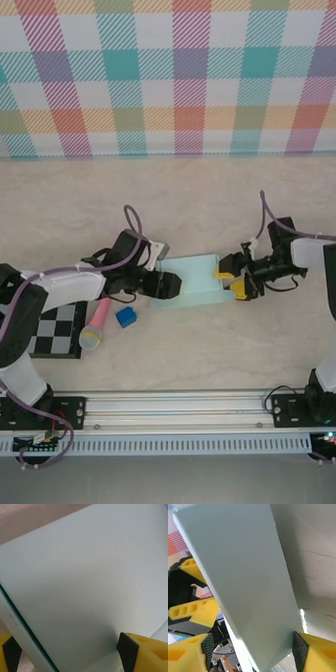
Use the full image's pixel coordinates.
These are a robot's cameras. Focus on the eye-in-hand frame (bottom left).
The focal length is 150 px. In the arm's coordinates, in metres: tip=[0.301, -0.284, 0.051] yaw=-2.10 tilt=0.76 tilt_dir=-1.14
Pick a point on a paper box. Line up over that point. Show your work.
Paper box: at (101, 578)
Spot straight below the gripper: (70, 640)
Gap right in the picture: about 0.018 m
Gap up in the picture: about 0.041 m
Picture right, in the arm's axes = (cos(yaw), sin(yaw)) = (cos(-2.10), sin(-2.10)) = (-0.505, -0.863)
Picture up, in the arm's axes = (-sin(yaw), cos(yaw)) = (0.863, -0.505)
Move = gap right * picture right + gap up * picture up = 0.018 * (-0.505, -0.863) + 0.041 * (0.863, -0.505) = (0.026, -0.036) m
Goal = tip + move = (0.301, -0.284) + (0.026, -0.036) = (0.327, -0.320) m
Distance to move = sqrt(0.026^2 + (-0.036)^2) = 0.044 m
Lined up before moving (within 0.02 m)? 0.044 >= 0.02, so no
